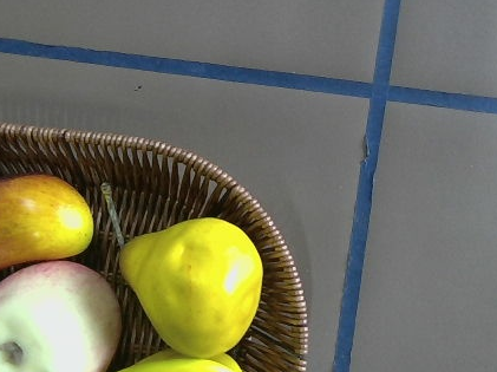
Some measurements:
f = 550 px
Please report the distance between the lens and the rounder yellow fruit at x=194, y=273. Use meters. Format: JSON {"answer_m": 0.277}
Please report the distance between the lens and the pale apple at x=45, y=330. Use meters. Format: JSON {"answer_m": 0.288}
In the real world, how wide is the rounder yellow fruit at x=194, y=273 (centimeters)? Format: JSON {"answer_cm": 6.6}
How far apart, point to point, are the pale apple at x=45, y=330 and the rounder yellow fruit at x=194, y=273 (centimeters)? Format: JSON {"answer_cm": 8.7}
